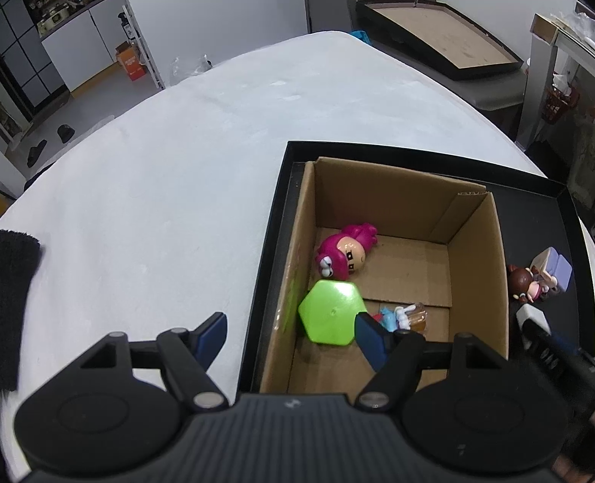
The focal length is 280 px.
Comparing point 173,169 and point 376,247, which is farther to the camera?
point 173,169

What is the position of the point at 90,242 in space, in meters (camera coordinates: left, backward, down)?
(0.289, -0.318, -0.001)

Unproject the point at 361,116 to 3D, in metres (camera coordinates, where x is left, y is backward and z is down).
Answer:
(-0.093, -0.377, -0.182)

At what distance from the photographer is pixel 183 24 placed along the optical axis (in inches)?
37.91

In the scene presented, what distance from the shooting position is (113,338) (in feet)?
0.264

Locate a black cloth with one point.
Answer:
(10, 308)

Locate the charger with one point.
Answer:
(532,320)

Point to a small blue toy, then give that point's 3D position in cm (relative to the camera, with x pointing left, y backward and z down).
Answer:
(403, 318), at (-8.5, -21.1, 6.1)

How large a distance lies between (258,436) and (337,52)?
2.003 ft

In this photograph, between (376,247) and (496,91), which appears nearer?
(376,247)

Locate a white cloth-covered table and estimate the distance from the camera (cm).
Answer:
(162, 194), 34.0 cm

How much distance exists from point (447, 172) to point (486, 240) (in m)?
0.148

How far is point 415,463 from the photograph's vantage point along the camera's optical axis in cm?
3.7

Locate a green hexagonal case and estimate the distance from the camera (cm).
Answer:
(331,316), 18.9 cm

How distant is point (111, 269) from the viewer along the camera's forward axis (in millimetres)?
293

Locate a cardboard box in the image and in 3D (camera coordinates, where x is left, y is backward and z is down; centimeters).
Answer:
(474,270), at (-14.2, -19.4, 2.3)

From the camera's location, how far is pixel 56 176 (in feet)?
1.341

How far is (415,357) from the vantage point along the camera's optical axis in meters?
0.079

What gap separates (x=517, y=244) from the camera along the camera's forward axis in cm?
25.7

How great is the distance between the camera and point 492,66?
44.8 centimetres

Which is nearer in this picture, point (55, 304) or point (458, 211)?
point (458, 211)

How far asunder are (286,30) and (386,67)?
120.6cm

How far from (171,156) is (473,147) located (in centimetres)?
43.7
